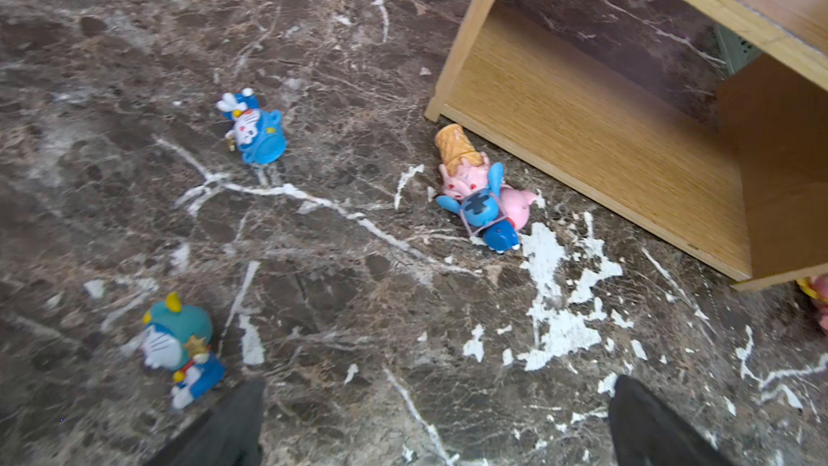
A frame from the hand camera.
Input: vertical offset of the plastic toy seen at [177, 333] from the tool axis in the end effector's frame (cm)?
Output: down: 4.7 centimeters
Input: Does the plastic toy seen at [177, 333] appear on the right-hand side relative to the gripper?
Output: no
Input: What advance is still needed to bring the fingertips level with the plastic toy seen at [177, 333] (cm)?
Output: 6.4 centimeters
